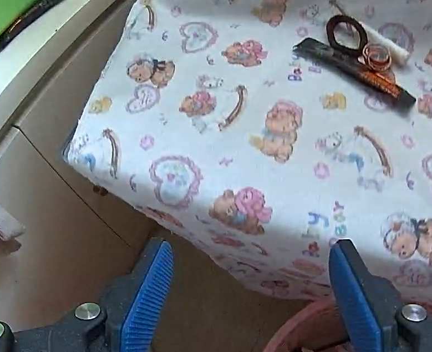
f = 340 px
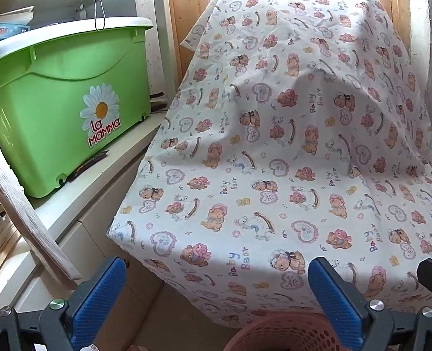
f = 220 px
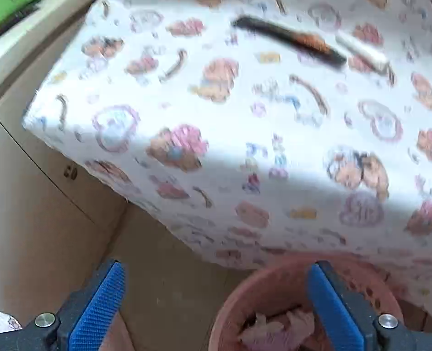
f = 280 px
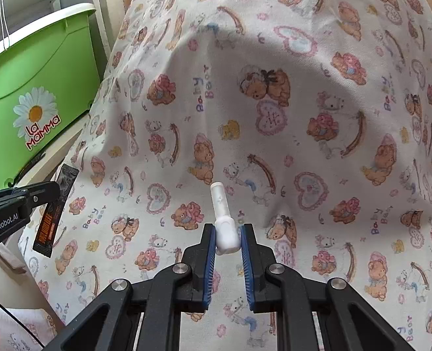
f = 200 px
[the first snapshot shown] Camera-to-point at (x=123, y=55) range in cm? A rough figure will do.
About 25 centimetres.
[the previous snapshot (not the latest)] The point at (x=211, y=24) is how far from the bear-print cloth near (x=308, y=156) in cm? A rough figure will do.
About 15 centimetres.
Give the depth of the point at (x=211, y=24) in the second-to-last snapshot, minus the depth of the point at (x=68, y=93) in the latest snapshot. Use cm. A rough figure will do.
-12 centimetres.
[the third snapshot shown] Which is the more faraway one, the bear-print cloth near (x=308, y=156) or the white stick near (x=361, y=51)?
The white stick.
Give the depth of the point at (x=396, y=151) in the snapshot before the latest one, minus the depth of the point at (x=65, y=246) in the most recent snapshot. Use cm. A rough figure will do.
-4 centimetres.
